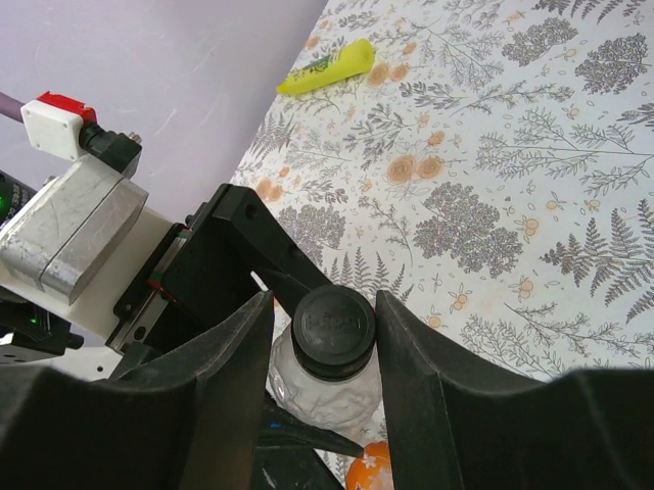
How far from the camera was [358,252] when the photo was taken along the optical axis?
505 mm

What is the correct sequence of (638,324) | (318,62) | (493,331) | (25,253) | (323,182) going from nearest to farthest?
(25,253)
(638,324)
(493,331)
(323,182)
(318,62)

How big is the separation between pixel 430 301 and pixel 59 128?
357mm

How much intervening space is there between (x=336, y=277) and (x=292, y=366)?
1.145 ft

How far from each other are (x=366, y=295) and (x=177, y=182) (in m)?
0.466

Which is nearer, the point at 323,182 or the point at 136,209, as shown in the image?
the point at 136,209

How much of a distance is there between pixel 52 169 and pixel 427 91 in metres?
0.579

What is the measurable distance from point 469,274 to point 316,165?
1.015 feet

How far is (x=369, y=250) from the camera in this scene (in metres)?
0.494

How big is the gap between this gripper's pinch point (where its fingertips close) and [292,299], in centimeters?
7.7

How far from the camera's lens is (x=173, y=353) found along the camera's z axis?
88 millimetres

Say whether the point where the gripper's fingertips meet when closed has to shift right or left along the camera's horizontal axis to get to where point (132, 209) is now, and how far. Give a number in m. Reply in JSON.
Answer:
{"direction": "left", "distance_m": 0.064}

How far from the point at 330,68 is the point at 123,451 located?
65.4 cm

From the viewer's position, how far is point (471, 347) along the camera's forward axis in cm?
37.5

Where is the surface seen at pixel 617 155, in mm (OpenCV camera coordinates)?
(253, -82, 346)

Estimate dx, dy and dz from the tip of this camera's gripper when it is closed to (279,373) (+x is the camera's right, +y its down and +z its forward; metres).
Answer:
(-0.019, 0.035, 0.025)

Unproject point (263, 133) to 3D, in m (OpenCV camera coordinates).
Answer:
(-0.121, -0.219, 0.755)

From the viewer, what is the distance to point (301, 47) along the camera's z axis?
0.806 meters

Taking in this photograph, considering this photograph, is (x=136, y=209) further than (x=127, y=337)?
No

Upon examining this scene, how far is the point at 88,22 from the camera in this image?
59.0 centimetres

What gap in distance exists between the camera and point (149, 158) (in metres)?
0.708

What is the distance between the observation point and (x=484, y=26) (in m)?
0.489

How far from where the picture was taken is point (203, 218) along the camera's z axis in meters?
0.184

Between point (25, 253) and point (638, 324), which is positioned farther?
point (638, 324)

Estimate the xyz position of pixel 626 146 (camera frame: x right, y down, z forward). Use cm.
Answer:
(25.9, -8.9, 34.3)

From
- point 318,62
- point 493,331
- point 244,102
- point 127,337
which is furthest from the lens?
point 244,102

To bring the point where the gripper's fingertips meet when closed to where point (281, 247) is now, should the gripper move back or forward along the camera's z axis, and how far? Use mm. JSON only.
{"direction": "forward", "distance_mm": 55}
